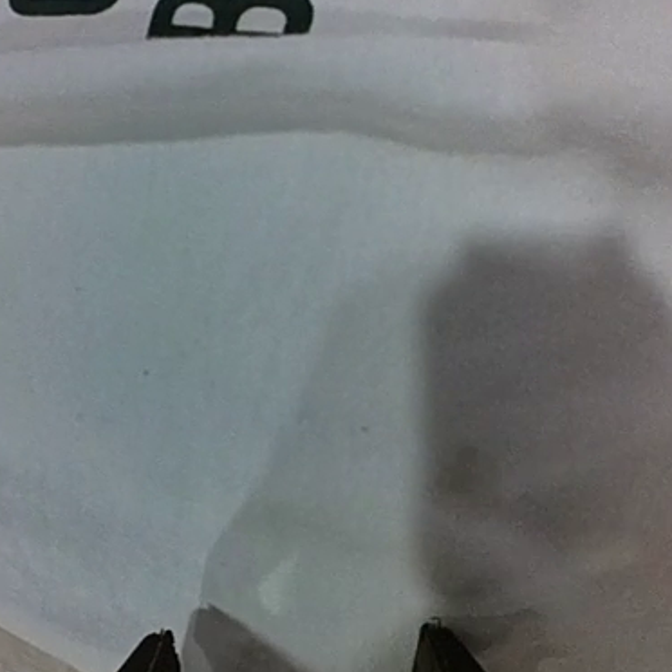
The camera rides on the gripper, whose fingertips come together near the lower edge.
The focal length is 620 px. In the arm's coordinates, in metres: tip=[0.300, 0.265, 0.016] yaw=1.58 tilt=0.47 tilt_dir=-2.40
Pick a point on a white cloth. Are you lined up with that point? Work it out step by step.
White cloth: pixel (289, 347)
Where the gripper would land: (308, 644)
Gap right in the picture ≈ -0.003 m
Gap up in the picture ≈ 0.051 m
Picture right, in the arm's axes = (cos(yaw), sin(yaw)) = (cos(1.58), sin(1.58)) = (-0.009, 1.000)
Picture up, in the arm's axes = (-sin(yaw), cos(yaw)) = (-1.000, -0.009)
Move = gap right · picture right + gap up · picture up = -0.003 · (-0.009, 1.000) + 0.051 · (-1.000, -0.009) = (-0.051, -0.003) m
New position = tip + move = (0.300, 0.265) + (-0.051, -0.003) = (0.249, 0.262) m
Length of the move = √((-0.051)² + (-0.003)²) = 0.051 m
Lined up (within 0.02 m)? 0.051 ≥ 0.02, so no
